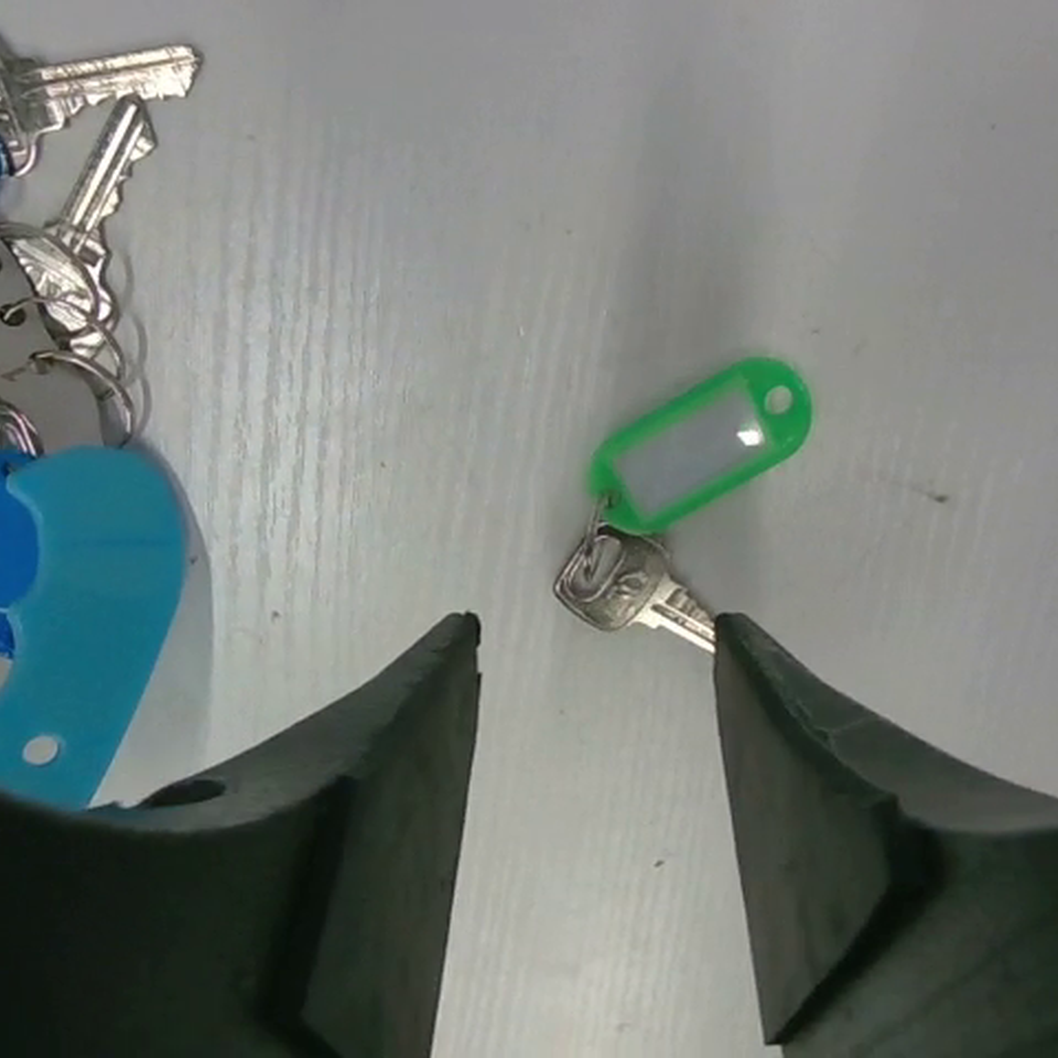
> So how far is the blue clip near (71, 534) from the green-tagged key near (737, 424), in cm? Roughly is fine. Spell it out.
thirteen centimetres
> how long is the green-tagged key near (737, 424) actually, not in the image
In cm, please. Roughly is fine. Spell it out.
five centimetres
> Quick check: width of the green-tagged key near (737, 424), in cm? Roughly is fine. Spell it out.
two centimetres
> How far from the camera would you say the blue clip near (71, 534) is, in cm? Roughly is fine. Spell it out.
sixteen centimetres
